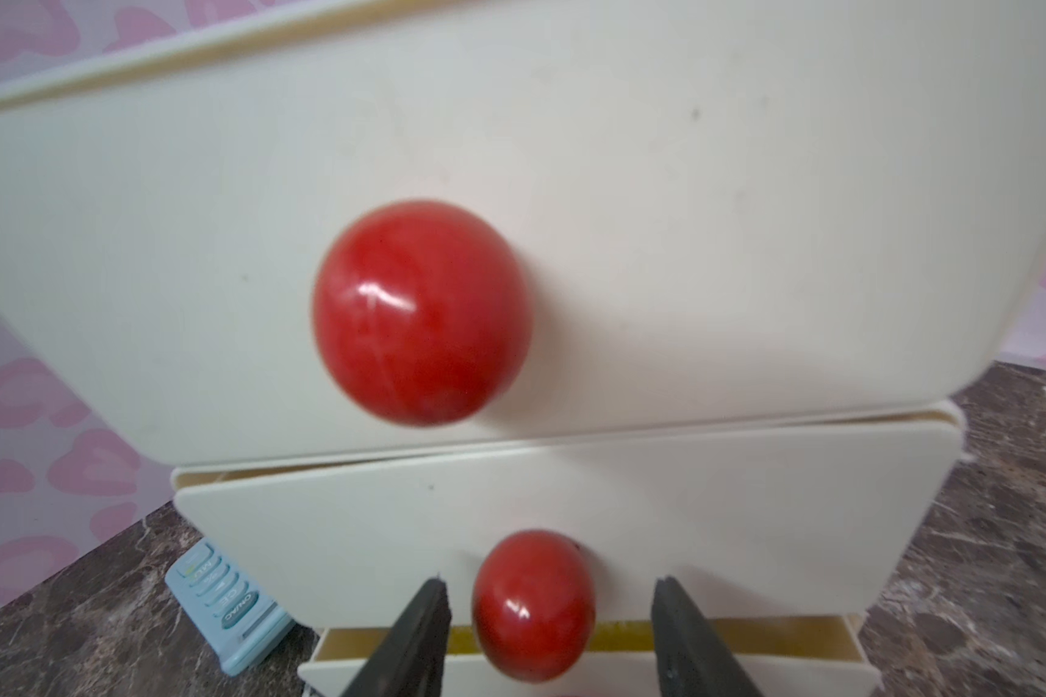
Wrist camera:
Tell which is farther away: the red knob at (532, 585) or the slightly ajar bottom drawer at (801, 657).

the slightly ajar bottom drawer

